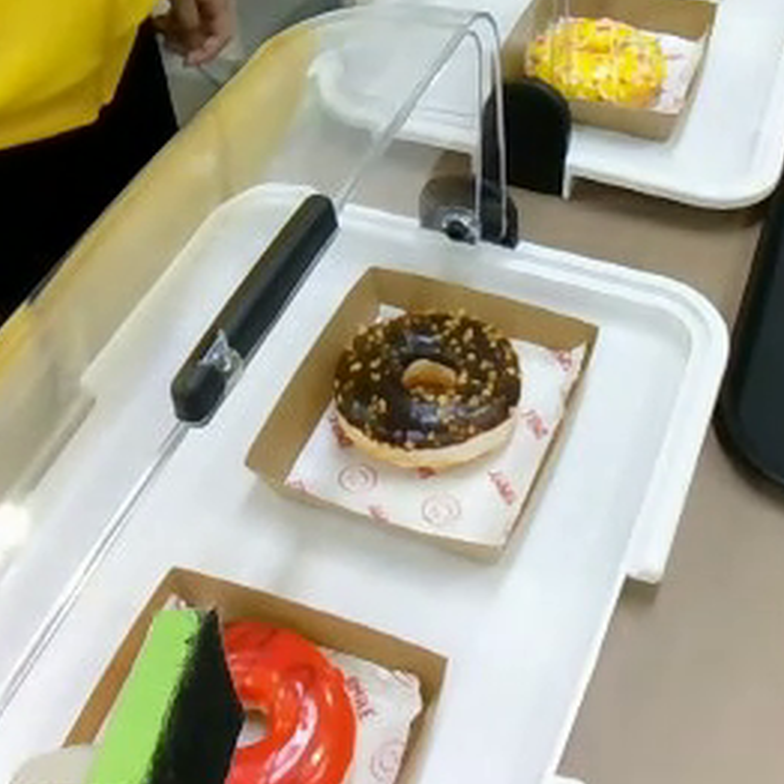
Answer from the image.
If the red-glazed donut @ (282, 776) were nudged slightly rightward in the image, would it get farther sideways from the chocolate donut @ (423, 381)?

no

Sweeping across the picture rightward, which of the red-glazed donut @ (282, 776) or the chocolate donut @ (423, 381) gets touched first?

the red-glazed donut

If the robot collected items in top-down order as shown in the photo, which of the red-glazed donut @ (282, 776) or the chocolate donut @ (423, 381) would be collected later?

the red-glazed donut

